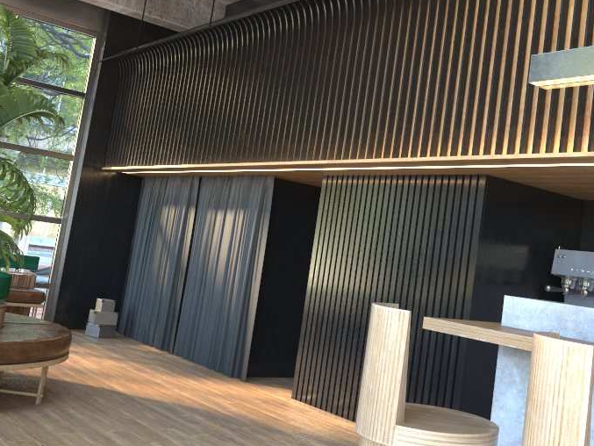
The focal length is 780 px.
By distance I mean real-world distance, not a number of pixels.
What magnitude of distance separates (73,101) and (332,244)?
4.93m

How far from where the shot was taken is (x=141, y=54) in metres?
9.78

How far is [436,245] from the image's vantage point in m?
5.89

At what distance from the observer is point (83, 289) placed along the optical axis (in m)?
10.3

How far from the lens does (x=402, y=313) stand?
2.84m

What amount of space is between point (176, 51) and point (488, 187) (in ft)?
15.6

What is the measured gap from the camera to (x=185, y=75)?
8809mm

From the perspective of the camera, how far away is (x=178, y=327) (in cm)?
905

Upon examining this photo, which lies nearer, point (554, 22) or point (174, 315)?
point (554, 22)

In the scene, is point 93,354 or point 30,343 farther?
point 93,354

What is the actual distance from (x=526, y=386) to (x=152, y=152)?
6429 mm

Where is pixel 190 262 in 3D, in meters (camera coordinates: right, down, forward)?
(-1.18, 0.43, 9.05)

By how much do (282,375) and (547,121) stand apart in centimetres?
461

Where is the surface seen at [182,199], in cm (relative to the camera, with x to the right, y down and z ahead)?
(-133, -28, 943)

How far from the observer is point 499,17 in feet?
16.3

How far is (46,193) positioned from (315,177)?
422 cm

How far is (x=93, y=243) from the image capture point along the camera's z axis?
10.3 m

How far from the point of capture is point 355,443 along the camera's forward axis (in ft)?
18.6

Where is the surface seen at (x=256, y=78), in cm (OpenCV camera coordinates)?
(-39, -140, 755)

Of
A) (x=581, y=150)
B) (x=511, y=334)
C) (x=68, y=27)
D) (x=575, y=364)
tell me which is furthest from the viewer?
(x=68, y=27)

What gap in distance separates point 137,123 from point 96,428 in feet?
16.8

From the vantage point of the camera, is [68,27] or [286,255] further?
[68,27]

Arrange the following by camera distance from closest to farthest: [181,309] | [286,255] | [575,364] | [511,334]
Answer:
1. [575,364]
2. [511,334]
3. [286,255]
4. [181,309]
